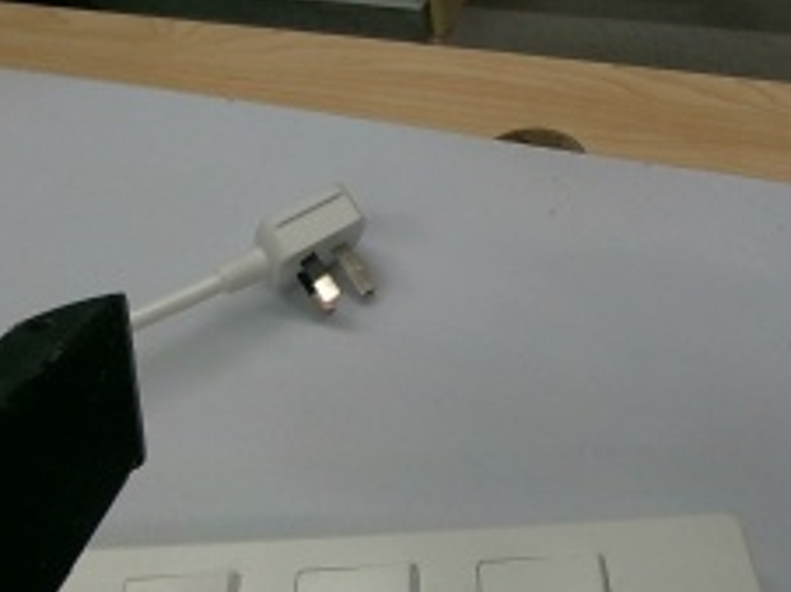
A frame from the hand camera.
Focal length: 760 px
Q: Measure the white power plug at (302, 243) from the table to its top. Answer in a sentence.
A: The white power plug at (302, 243) stands 1.4 inches high.
